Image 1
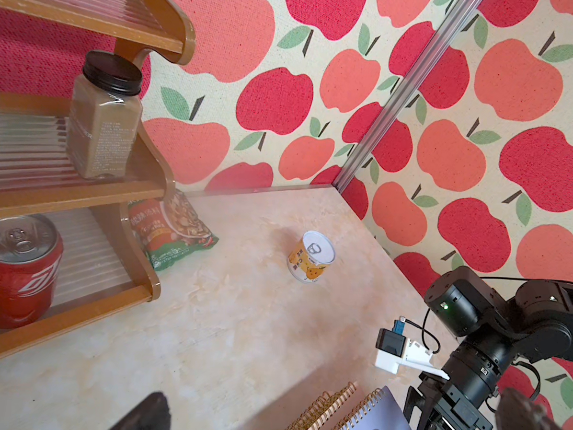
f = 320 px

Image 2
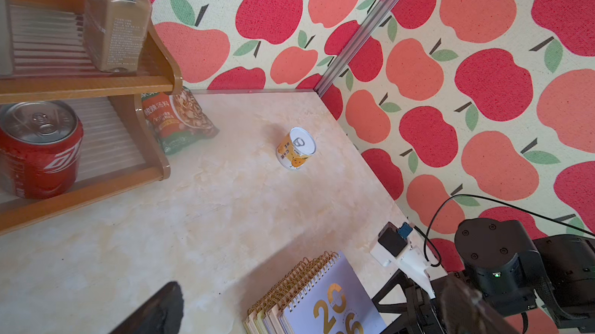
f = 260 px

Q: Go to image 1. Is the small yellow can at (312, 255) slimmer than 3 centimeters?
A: no
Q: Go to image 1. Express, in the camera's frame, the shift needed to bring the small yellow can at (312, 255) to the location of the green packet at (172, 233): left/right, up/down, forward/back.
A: left: 20.6 centimeters, then up: 4.1 centimeters, then back: 10.2 centimeters
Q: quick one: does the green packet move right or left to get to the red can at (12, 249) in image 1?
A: left
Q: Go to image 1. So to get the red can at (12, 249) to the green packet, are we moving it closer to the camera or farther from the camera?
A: farther
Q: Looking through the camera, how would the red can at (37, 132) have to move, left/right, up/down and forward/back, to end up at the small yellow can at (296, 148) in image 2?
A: right: 23.0 centimeters, then down: 1.5 centimeters, then forward: 31.7 centimeters
